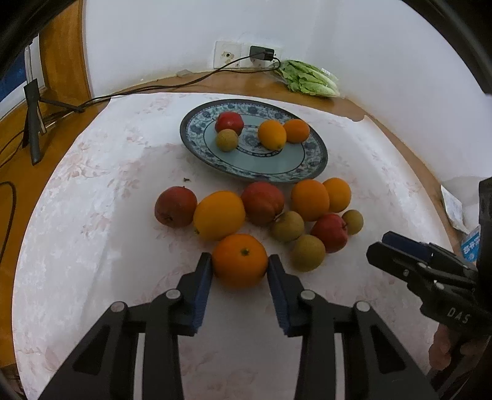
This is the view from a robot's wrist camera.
1. Explaining to a person looking back at the camera: is the red apple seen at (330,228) on their right or left relative to the small yellow fruit seen at (226,139)?
Left
2. Moving from the small yellow fruit seen at (226,139) to the red apple, does the horizontal pixel coordinate increase?
Yes
3. In OpenGL-style texture coordinates with v = 0 at the bottom of the image, which has the greater v, the small yellow fruit seen at (226,139) or the red apple?
The small yellow fruit
4. A scanner reads this picture one horizontal line at a time, beginning with the top line. Which of the small yellow fruit seen at (226,139) or the red apple does it reach first?
The small yellow fruit
